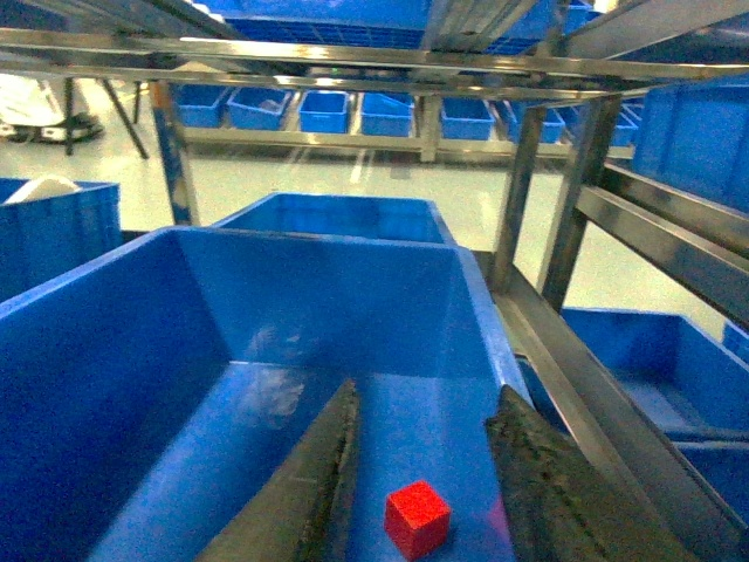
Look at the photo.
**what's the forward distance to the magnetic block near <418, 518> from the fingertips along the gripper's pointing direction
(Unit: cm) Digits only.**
13.7

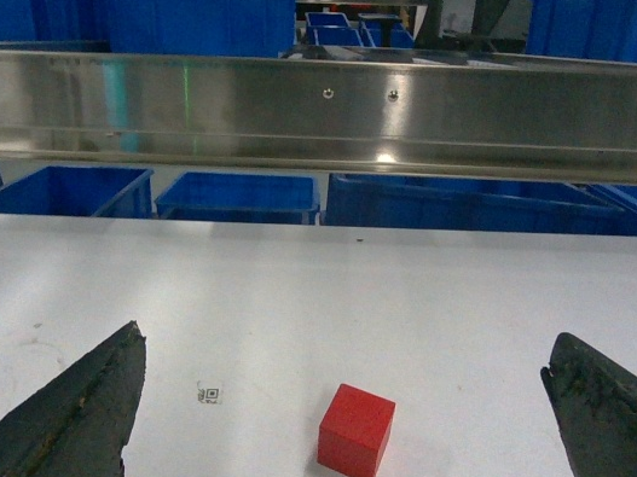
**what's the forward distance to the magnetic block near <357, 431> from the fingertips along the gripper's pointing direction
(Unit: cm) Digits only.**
10.5

